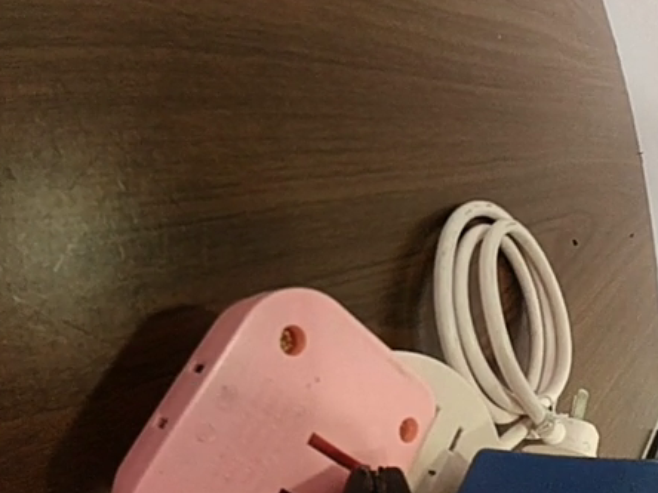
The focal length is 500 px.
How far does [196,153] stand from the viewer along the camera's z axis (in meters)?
0.121

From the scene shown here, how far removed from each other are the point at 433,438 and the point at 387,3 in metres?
0.153

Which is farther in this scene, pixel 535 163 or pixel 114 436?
pixel 535 163

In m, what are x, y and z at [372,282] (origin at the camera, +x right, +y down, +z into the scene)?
(0.014, 0.011, 0.159)

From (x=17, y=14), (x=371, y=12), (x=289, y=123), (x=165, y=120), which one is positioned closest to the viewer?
(x=17, y=14)

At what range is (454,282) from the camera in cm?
17.5

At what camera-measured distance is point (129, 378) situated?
0.105 meters

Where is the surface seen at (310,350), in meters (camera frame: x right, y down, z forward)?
(-0.004, 0.020, 0.094)

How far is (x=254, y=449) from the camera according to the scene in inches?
3.26

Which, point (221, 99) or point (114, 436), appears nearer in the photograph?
point (114, 436)

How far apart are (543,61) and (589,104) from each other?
0.083 meters

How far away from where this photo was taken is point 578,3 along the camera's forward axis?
1.124 ft

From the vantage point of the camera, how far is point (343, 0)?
0.519ft

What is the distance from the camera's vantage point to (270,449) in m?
0.085

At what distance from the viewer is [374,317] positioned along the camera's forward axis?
15.8 cm

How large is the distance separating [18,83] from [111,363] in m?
0.065

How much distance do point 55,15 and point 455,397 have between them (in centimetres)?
14.5

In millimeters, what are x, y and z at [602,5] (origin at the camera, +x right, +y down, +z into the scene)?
(269, -241, 403)

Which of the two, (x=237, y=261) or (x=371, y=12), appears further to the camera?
(x=371, y=12)

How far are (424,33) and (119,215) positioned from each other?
143 mm

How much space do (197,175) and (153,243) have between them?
2.1 cm

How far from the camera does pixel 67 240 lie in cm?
9.8

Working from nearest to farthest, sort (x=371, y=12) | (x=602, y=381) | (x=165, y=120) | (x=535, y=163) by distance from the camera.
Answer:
(x=165, y=120) → (x=371, y=12) → (x=535, y=163) → (x=602, y=381)
